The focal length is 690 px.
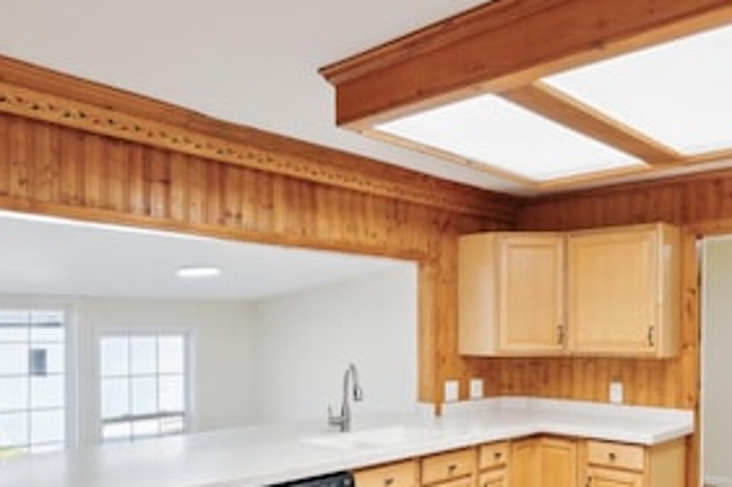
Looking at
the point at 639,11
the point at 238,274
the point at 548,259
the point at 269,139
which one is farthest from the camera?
the point at 238,274

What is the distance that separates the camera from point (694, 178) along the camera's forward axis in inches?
154

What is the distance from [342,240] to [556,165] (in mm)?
1193

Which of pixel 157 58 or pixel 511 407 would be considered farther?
pixel 511 407

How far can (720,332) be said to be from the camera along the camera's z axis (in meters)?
6.09

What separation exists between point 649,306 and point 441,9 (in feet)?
7.80

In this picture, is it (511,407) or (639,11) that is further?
(511,407)

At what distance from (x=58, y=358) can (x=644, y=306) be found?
4545mm

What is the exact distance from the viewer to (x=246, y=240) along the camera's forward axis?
11.0ft

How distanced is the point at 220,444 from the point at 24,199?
138 cm

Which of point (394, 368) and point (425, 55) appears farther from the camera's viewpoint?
point (394, 368)

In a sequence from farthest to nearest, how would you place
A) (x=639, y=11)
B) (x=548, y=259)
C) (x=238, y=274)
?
1. (x=238, y=274)
2. (x=548, y=259)
3. (x=639, y=11)

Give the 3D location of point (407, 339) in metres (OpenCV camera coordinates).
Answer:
(0.31, 0.69, 4.71)

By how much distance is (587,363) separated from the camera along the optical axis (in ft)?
14.1

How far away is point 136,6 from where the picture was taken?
7.11 feet

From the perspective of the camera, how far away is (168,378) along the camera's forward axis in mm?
6373

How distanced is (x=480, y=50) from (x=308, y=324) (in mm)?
4283

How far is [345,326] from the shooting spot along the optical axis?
5602 mm

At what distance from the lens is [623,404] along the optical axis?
4053mm

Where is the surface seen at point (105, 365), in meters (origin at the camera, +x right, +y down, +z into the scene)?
(-2.17, 1.07, 5.94)

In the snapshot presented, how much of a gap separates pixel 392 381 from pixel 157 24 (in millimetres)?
3102

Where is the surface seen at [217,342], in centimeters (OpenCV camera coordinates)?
(-138, 98, 663)

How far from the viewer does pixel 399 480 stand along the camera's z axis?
3.06 metres
